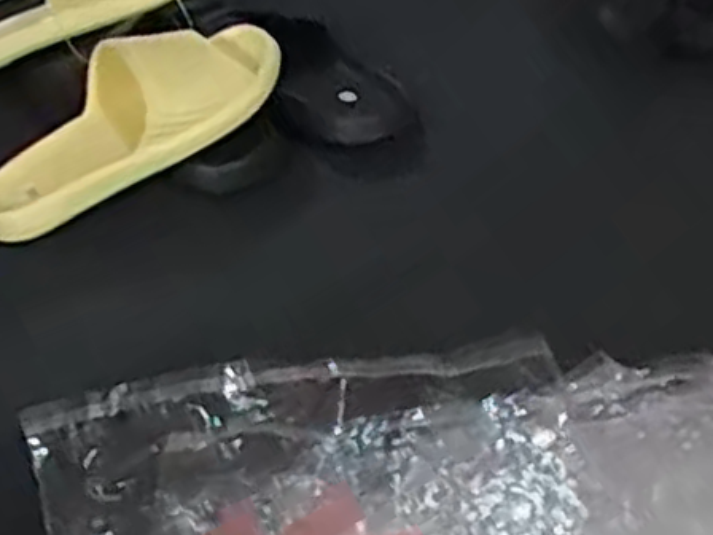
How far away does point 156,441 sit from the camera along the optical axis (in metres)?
0.525

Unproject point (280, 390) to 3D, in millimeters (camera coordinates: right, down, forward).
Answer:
(-39, 63, 532)

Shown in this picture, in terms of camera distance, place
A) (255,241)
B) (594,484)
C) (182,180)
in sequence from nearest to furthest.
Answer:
(594,484), (182,180), (255,241)

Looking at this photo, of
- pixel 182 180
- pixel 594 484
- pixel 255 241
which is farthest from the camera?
pixel 255 241

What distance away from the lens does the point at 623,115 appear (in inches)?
36.46

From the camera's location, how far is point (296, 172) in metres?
0.788

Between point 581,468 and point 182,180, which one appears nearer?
point 581,468

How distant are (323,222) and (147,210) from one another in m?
0.157

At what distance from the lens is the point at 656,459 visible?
1.652 feet

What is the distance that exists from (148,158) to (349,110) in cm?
17.5

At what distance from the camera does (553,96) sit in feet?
3.080

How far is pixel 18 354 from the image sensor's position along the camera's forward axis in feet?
2.262

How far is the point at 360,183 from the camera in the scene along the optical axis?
82.8 centimetres

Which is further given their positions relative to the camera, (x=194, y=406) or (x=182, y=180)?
(x=182, y=180)

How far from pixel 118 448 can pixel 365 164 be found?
14.34 inches

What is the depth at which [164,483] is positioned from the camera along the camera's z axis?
0.527m

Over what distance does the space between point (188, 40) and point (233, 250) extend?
164mm

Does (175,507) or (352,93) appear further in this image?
(352,93)

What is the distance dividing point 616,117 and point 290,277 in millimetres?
321

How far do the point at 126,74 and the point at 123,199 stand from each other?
0.093 metres

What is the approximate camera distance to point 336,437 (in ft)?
1.764

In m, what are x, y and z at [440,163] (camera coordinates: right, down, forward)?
(0.068, -0.085, 0.857)

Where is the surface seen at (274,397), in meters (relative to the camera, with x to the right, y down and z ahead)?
(-0.042, 0.066, 0.531)
